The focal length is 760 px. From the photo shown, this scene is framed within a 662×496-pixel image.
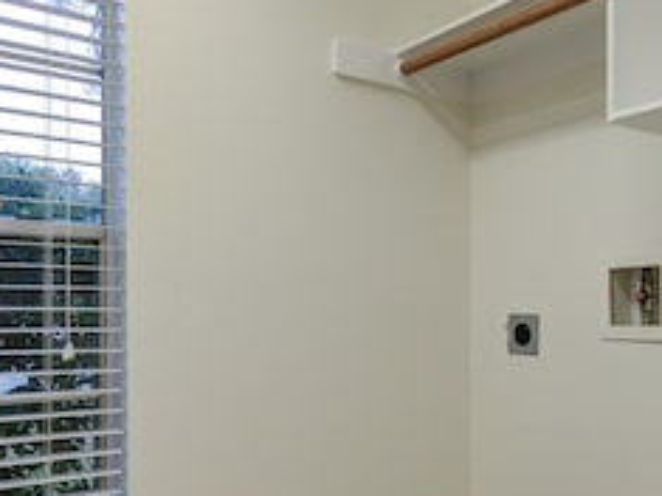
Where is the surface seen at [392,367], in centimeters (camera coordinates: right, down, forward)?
(18, 33, 204)

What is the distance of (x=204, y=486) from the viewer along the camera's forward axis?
68.2 inches

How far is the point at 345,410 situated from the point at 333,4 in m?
1.05

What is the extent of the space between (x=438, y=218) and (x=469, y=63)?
428 millimetres

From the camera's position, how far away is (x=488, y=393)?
6.98 ft

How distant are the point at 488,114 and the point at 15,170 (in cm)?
124

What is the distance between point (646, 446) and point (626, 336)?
0.26 metres

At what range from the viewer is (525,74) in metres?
2.04

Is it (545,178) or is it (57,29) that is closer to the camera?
(57,29)

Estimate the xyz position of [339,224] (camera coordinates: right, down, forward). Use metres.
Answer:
(0.03, -0.05, 1.98)

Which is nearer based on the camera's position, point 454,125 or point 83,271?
point 83,271

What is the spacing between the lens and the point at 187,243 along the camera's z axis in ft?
5.79

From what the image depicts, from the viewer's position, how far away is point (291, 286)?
1.89m

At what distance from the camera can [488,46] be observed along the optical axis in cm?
193

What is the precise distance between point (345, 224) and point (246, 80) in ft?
1.39

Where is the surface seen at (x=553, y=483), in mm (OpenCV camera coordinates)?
(596, 626, 1899)

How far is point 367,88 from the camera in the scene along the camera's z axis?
2067 mm

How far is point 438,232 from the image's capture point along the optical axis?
2158 mm

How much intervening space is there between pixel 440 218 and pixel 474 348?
1.30ft

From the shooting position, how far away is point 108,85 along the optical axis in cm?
173

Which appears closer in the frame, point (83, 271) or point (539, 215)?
point (83, 271)
